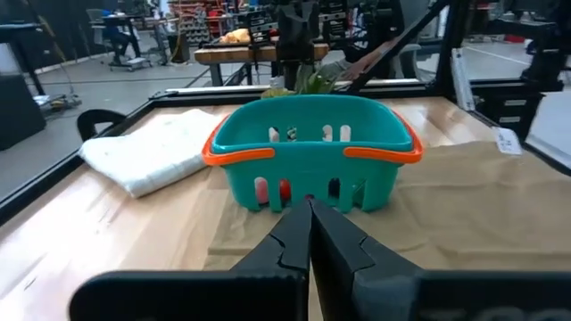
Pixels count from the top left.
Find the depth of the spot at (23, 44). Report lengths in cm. Roughly 308.3 centimeters
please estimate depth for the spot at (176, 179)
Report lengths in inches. Roughly 16.2 inches
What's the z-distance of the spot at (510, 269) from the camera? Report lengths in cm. Roughly 25.5 centimeters
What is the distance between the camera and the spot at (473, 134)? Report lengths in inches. Roughly 19.9 inches
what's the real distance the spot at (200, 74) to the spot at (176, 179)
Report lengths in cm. Roughly 428.0 centimeters
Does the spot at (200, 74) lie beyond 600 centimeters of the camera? No
